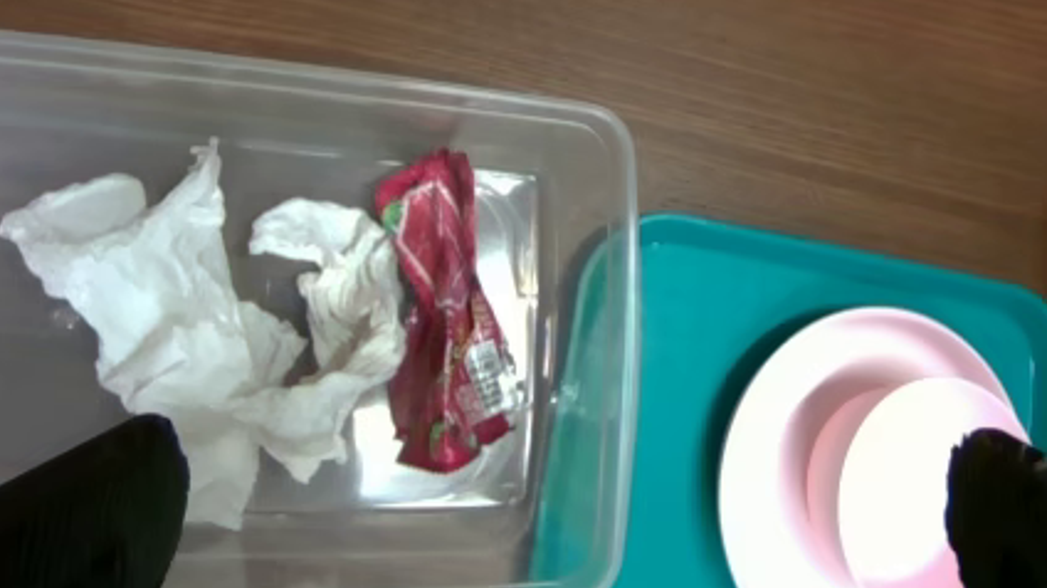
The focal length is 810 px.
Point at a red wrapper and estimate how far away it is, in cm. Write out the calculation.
Position in the image: (450, 394)
Endpoints: (435, 155), (458, 468)
Span in the image = √((458 − 435)² + (468 − 155)²) = 314 px
Physical span ≈ 13.3 cm
Depth = focal length × physical span / span in the image = 810 × 13.3 / 314 = 34.3 cm
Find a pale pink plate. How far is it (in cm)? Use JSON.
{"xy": [867, 349], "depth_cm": 42.9}
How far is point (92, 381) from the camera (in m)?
0.340
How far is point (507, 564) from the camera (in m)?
0.369
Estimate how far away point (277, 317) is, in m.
0.347
